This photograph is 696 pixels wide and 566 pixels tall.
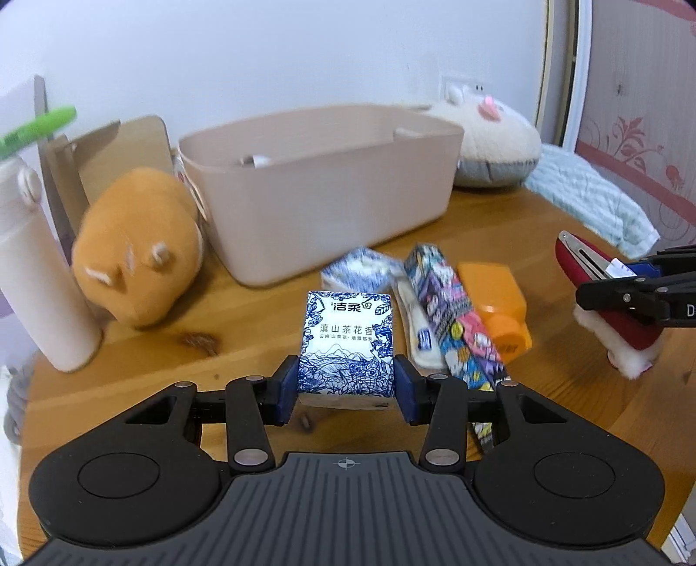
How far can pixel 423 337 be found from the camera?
0.221 m

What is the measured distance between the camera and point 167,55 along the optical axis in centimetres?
37.2

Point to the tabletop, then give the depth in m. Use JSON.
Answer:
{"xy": [500, 244], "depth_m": 0.352}

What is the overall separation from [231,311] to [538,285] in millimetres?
299

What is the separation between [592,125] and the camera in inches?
24.23

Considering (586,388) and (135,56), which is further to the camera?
(135,56)

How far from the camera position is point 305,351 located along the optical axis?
0.149m

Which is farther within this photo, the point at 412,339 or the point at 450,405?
the point at 412,339

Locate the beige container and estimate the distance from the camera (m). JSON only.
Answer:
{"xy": [322, 192], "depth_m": 0.247}

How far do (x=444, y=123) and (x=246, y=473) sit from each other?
40.4 cm

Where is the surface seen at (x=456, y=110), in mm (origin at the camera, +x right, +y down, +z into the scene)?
(164, -259, 416)

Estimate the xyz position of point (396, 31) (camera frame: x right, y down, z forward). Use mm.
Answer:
(100, -503, 495)

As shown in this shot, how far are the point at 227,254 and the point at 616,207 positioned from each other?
2.149ft

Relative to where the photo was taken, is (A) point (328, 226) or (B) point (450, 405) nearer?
(B) point (450, 405)

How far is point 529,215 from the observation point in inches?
16.39

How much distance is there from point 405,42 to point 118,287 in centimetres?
65.5

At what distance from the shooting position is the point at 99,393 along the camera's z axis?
190 mm

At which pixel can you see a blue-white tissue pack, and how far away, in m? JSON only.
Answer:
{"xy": [347, 344], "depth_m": 0.149}

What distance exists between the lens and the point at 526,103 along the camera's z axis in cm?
71.8

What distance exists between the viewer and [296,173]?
0.222m
